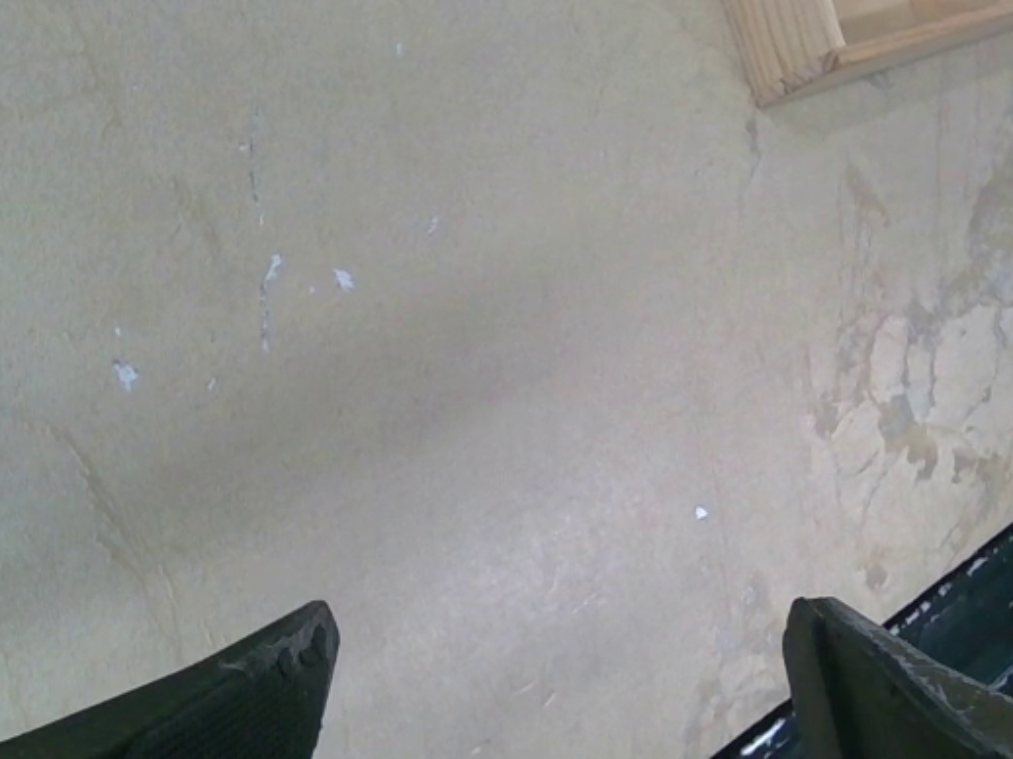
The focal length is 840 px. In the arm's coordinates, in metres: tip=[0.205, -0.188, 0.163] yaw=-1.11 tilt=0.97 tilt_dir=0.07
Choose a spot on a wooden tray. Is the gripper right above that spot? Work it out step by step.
Wooden tray: pixel (818, 42)
Where the gripper would land: (371, 561)
Error right in the picture ≈ 0.152 m
Error up in the picture ≈ 0.197 m
Picture right, in the arm's axes = (cos(yaw), sin(yaw)) = (cos(-1.11), sin(-1.11)) = (0.445, -0.896)
Picture up, in the arm's axes = (-sin(yaw), cos(yaw)) = (0.896, 0.445)
Move = error right * picture right + error up * picture up = 0.152 * (0.445, -0.896) + 0.197 * (0.896, 0.445) = (0.244, -0.049) m
Target = tip + move = (0.205, -0.188) + (0.244, -0.049) = (0.449, -0.237) m
Distance to move = sqrt(0.244^2 + (-0.049)^2) = 0.249 m
Lined up (within 0.02 m)? 0.249 >= 0.02, so no
